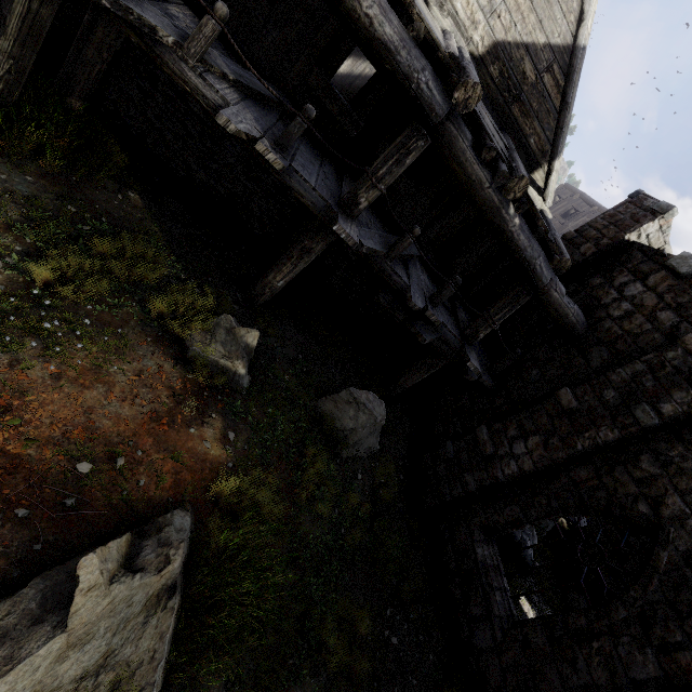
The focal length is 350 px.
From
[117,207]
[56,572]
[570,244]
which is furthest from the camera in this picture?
[570,244]

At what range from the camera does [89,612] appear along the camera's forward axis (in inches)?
99.5

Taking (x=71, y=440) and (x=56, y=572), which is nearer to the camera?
(x=56, y=572)

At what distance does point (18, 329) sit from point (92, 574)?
2828mm

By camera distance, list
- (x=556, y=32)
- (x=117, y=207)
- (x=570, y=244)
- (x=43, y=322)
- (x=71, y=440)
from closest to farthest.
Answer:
(x=71, y=440)
(x=43, y=322)
(x=117, y=207)
(x=556, y=32)
(x=570, y=244)

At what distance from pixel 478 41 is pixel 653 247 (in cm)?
682

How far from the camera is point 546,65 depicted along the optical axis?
6.88 metres

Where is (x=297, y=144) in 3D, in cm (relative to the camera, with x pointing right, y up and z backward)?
(-88, 367, -630)

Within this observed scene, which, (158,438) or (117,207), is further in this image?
(117,207)

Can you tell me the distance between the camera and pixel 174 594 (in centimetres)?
317

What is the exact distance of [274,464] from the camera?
17.0ft

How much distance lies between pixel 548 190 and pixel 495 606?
9.14 meters

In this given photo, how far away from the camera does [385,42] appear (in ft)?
15.5

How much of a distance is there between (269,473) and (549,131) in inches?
355

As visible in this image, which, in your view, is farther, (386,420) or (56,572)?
(386,420)

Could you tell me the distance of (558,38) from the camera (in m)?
6.61

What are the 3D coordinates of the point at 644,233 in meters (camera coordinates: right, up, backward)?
(7.59, 2.87, -8.79)

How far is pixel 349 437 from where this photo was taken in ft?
21.8

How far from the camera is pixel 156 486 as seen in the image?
382cm

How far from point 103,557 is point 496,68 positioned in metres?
9.66

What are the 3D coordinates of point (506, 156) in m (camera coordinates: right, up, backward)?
(2.97, 3.51, -6.40)

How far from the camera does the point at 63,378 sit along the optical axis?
3785 mm

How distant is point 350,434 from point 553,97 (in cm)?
808
